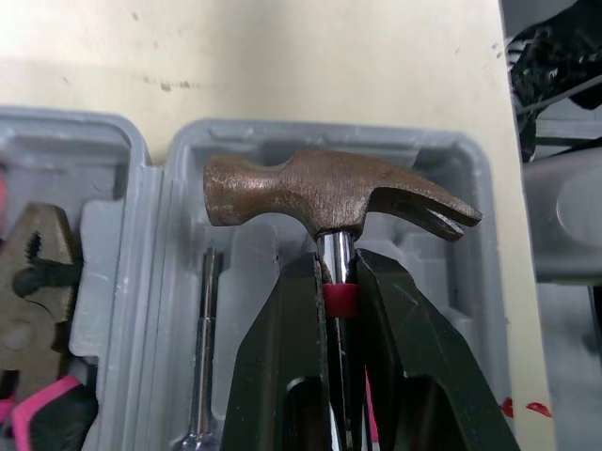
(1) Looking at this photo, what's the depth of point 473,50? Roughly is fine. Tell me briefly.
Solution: Around 7 inches.
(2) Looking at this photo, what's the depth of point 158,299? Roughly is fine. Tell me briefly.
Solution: Around 5 inches.
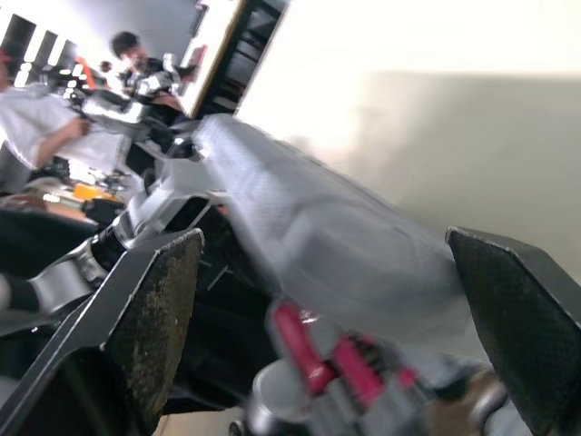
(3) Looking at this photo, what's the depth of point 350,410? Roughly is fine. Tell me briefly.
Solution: Around 8 inches.
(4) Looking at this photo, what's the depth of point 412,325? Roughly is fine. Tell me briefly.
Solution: Around 3 inches.
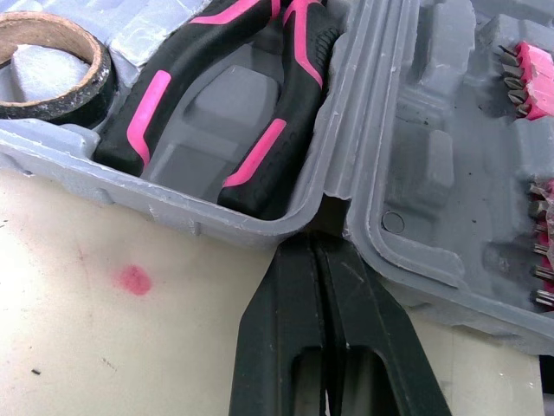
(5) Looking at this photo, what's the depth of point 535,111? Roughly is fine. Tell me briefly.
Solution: Around 5 inches.
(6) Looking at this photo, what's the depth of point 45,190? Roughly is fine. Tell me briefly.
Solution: Around 4 inches.
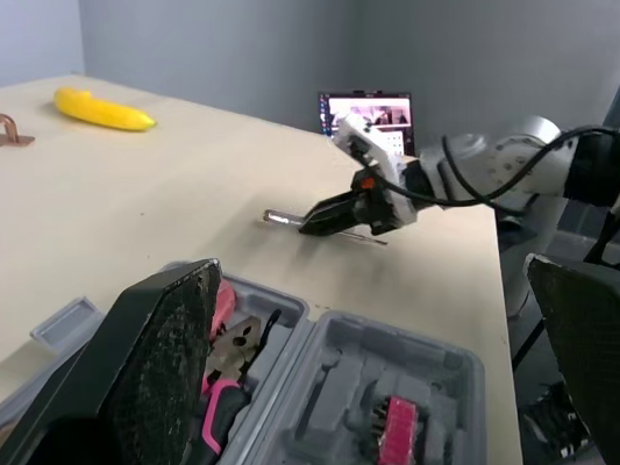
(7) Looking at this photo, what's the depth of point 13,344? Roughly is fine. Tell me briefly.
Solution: Around 11 inches.
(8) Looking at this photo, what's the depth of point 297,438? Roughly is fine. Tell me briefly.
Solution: Around 9 inches.
